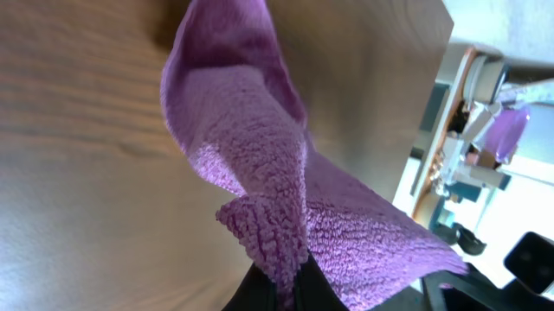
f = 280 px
In camera coordinates, pixel (70, 19) has a depth of 0.174 metres.
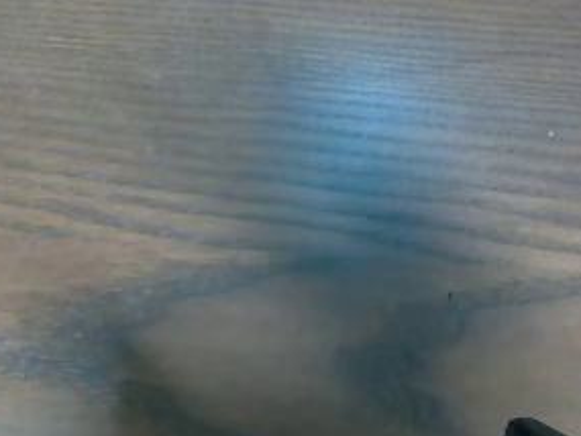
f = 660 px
In camera coordinates, pixel (498, 278) has a depth of 0.219 metres.
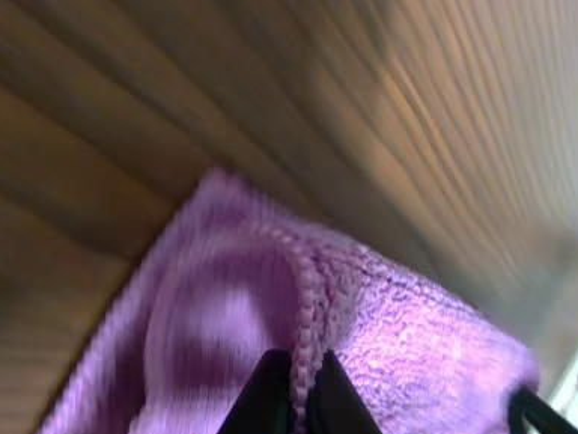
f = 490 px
In camera coordinates, pixel (82, 83) has a depth of 0.076 metres.
